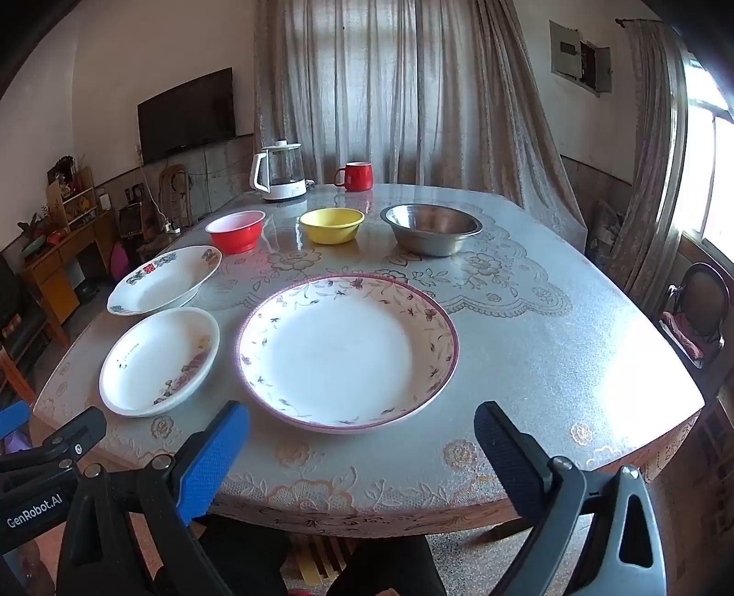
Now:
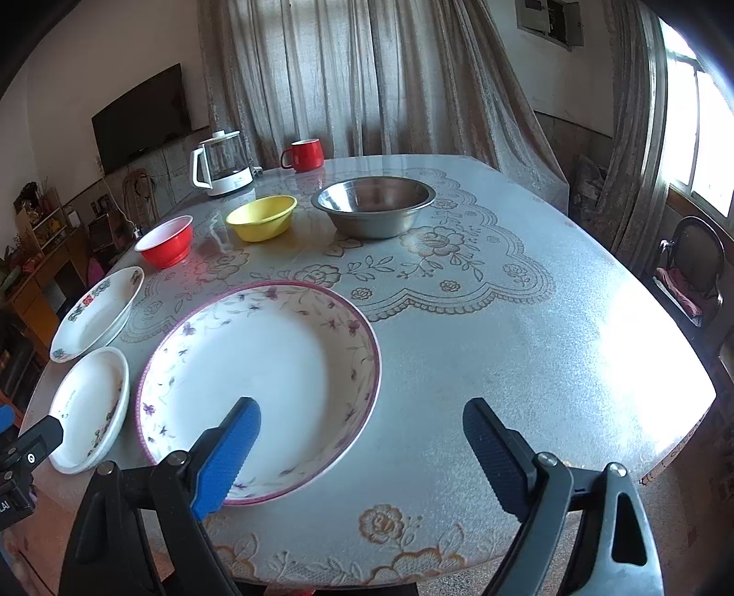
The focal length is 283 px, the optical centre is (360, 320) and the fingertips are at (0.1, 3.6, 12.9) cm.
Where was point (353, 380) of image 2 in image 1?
[432, 351]
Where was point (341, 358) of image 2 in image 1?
[420, 336]
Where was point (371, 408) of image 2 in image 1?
[455, 366]
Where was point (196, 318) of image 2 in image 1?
[288, 294]
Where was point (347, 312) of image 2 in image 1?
[424, 303]
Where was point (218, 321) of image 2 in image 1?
[307, 299]
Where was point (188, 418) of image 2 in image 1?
[283, 373]
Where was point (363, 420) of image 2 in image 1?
[449, 373]
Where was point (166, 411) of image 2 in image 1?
[260, 365]
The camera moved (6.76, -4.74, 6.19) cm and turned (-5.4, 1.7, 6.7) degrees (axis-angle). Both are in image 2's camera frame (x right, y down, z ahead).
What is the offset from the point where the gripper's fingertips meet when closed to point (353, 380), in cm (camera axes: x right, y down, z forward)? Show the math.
In image 1: (432, 351)
Lens distortion: small
With the camera's turn undone = (432, 351) rotated by (5.4, -1.7, -6.7) degrees = (424, 316)
Shift in x = 424 - 353 = 71 px
Pixels from centre = 424 - 360 = 64 px
Depth = (focal length × move right - pixels from centre × move ahead) / shift = (283 × 6.76 - 64 × 6.19) / 71 = (1913.08 - 396.16) / 71 = 1516.92 / 71 = 21.4 cm
Right of the camera = (x - centre x) × depth / focal length = (353 - 360) × 21.4 / 283 = -0.5 cm
Down from the camera = (y - centre y) × depth / focal length = (380 - 320) × 21.4 / 283 = 4.5 cm
Offset = (right, down, depth) - fingertips = (-0.5, 4.5, 21.4) - (0.1, 3.6, 12.9) = (-0.6, 0.9, 8.5) cm
If I closed now, would that point be between the fingertips? no
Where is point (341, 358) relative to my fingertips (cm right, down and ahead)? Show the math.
In image 1: (420, 336)
Lens distortion: small
With the camera's turn undone = (420, 336) rotated by (5.4, -1.7, -6.7) degrees = (411, 303)
Shift in x = 411 - 341 = 70 px
Pixels from centre = 411 - 360 = 51 px
Depth = (focal length × move right - pixels from centre × move ahead) / shift = (283 × 6.76 - 51 × 6.19) / 70 = (1913.08 - 315.69) / 70 = 1597.39 / 70 = 22.8 cm
Right of the camera = (x - centre x) × depth / focal length = (341 - 360) × 22.8 / 283 = -1.5 cm
Down from the camera = (y - centre y) × depth / focal length = (358 - 320) × 22.8 / 283 = 3.1 cm
Offset = (right, down, depth) - fingertips = (-1.5, 3.1, 22.8) - (0.1, 3.6, 12.9) = (-1.6, -0.5, 9.9) cm
If I closed now, would that point be between the fingertips? no
